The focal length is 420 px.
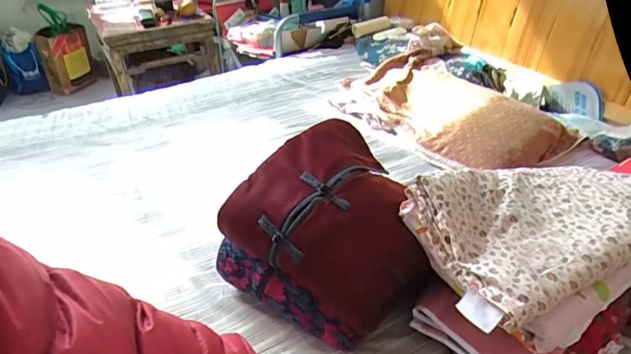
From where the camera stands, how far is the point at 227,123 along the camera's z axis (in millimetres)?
1308

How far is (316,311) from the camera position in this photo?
626mm

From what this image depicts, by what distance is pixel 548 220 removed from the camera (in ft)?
1.85

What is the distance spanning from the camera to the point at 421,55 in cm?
129.2

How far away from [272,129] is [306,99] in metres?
0.15

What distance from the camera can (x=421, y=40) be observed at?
4.347 ft

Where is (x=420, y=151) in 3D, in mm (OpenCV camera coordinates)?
(262, -63, 1055)

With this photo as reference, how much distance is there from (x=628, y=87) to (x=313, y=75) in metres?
0.88

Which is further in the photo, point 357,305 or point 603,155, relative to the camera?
point 603,155

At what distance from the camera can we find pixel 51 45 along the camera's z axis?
7.575ft

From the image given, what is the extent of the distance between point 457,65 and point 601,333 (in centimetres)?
90.6

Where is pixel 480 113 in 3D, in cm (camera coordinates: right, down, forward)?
(41.1, -15.9, 105.8)

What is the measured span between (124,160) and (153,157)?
0.333 ft

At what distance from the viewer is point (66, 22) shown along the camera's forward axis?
7.079 feet

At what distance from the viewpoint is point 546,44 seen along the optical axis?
121.6 centimetres

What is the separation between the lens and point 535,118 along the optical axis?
3.332ft

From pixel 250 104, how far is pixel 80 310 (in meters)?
1.15

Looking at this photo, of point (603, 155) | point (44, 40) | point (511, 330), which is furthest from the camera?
point (44, 40)

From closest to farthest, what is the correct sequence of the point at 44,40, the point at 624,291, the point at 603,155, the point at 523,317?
the point at 523,317 < the point at 624,291 < the point at 603,155 < the point at 44,40

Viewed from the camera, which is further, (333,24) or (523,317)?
(333,24)

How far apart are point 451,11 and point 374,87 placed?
1.656ft

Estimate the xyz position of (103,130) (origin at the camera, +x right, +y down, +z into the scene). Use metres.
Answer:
(-0.606, -0.132, 1.213)

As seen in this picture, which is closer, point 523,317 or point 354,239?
point 523,317
